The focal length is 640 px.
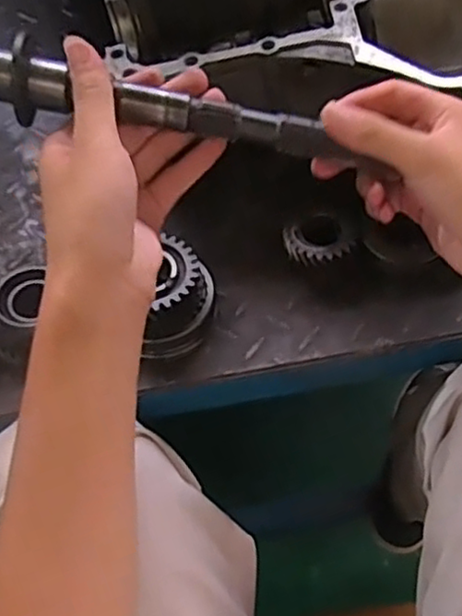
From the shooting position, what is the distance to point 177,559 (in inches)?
13.98

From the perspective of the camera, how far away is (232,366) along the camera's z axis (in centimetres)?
45.9

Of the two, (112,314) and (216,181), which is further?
(216,181)

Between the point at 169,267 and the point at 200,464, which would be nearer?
the point at 169,267

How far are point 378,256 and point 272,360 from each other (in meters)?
0.115

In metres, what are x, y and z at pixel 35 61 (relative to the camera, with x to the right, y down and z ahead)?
(-0.096, -0.120, 0.372)

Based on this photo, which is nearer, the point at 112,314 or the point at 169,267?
the point at 112,314

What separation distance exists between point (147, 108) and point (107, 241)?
0.092 meters

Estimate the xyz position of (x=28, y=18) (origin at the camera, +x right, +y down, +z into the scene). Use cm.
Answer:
(-18.4, -26.3, 69.9)

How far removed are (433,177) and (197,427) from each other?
727mm

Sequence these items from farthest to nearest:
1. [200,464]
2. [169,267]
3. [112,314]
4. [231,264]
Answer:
[200,464] > [231,264] > [169,267] > [112,314]

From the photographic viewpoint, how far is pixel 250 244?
50.9 cm

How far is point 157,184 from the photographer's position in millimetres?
394

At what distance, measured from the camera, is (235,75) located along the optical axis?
19.33 inches

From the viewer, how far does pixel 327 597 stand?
0.990m

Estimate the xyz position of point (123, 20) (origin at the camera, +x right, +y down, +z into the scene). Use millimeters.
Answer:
(-76, -209, 548)

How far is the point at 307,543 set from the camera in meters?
1.028

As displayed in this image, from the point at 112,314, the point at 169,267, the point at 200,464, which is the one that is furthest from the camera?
the point at 200,464

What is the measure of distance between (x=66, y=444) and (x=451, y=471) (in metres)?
0.238

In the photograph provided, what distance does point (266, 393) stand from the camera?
471 millimetres

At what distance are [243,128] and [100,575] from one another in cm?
25.0

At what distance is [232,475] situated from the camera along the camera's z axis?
3.360 feet
